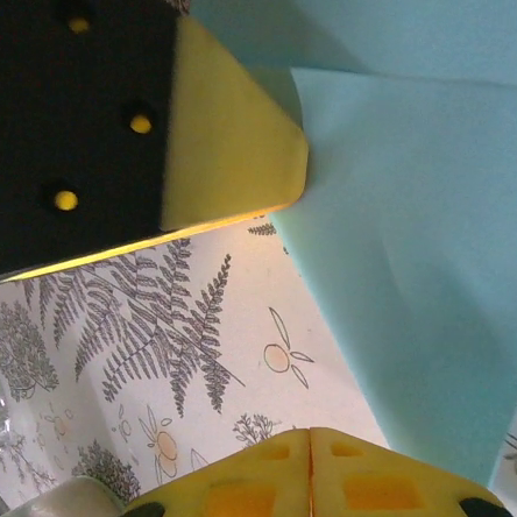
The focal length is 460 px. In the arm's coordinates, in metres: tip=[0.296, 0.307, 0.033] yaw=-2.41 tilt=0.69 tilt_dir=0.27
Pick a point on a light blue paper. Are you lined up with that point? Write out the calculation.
Light blue paper: at (432, 233)
Where the gripper would land if it went straight down: (358, 414)
Offset right in the image ≈ 0.017 m
Offset up in the image ≈ 0.043 m
Image right, in the arm's axes = (cos(yaw), sin(yaw)) = (cos(-2.41), sin(-2.41)) = (-0.744, -0.668)
Image up, in the arm's axes = (-sin(yaw), cos(yaw)) = (0.668, -0.744)
Move = offset right × image right + offset up × image up = 0.017 × (-0.744, -0.668) + 0.043 × (0.668, -0.744) = (0.016, -0.043) m
Goal = tip + move = (0.296, 0.307) + (0.016, -0.043) = (0.312, 0.264) m
Distance to move = √(0.016² + (-0.043)²) = 0.046 m
Lined up (within 0.02 m)? 0.046 ≥ 0.02, so no
